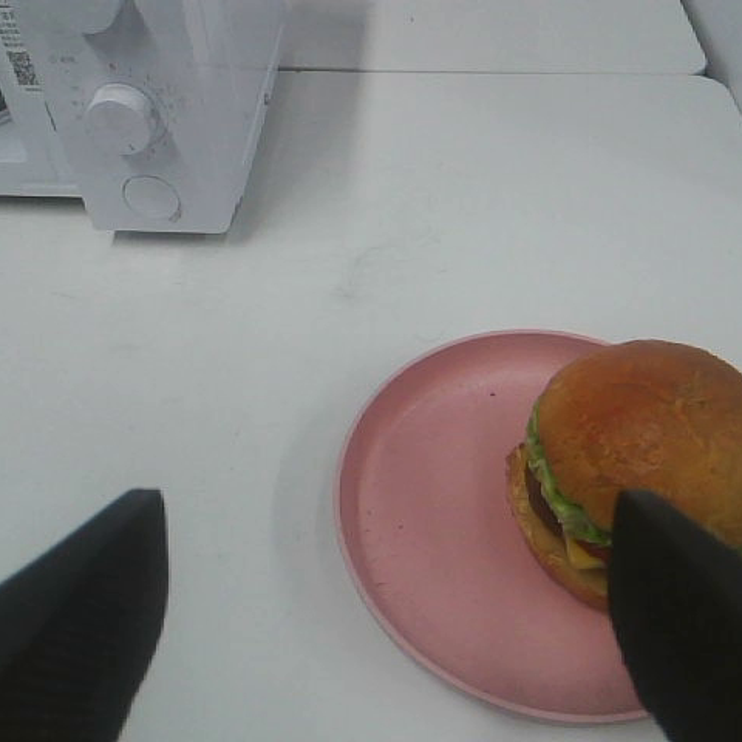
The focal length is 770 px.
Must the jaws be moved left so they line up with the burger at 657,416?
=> no
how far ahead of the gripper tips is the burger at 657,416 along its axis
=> 17.7cm
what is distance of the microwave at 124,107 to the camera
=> 43.8cm
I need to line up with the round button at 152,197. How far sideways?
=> left 14.7cm
